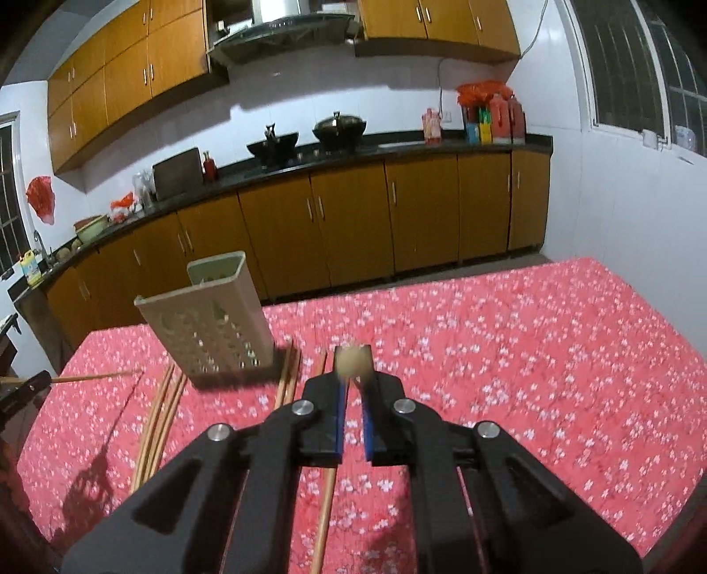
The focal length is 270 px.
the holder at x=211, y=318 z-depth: 245 millimetres
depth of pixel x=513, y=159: 1280 millimetres
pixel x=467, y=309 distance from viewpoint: 364 millimetres
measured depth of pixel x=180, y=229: 1259 millimetres
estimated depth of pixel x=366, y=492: 179 millimetres
